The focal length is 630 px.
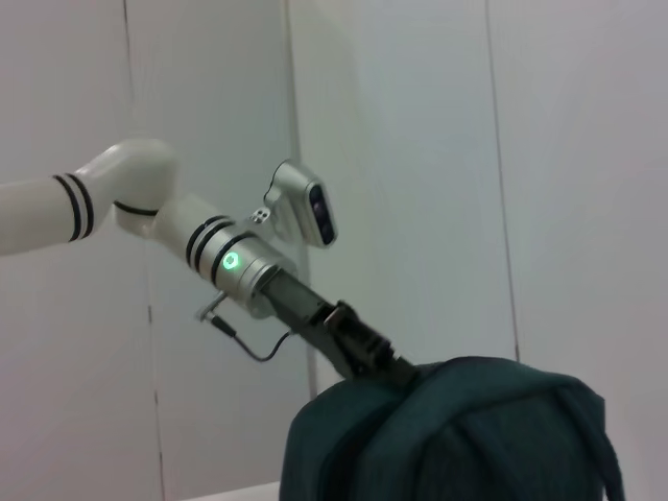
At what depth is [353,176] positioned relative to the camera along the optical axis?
1210 millimetres

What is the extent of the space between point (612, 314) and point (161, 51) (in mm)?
1193

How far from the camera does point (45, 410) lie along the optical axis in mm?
1385

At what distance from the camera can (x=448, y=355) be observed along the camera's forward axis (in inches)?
35.64

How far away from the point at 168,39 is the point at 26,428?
92.1 cm

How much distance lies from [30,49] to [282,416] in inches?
39.30

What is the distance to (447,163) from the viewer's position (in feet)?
2.890

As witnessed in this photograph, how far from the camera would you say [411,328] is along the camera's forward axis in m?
1.001

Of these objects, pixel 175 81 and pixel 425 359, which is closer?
pixel 425 359

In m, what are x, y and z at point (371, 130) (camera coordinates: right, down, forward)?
(0.051, -0.208, 1.071)

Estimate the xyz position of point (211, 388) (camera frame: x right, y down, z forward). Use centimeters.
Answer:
(-29.6, 30.9, 144.9)

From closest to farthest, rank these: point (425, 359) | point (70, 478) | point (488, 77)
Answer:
1. point (488, 77)
2. point (425, 359)
3. point (70, 478)

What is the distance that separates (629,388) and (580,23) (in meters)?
0.374

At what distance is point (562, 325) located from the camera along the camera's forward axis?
2.314ft

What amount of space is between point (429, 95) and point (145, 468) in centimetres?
103.6

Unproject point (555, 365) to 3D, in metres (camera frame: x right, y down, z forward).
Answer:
(0.242, 0.126, 0.717)

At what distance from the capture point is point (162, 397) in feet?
4.689

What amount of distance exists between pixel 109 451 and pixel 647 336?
3.899 ft

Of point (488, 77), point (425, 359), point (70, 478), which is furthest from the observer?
point (70, 478)

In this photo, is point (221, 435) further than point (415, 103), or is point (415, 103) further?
point (221, 435)

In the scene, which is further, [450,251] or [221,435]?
[221,435]

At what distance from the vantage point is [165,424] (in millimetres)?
1429

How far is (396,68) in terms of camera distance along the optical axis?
991 millimetres
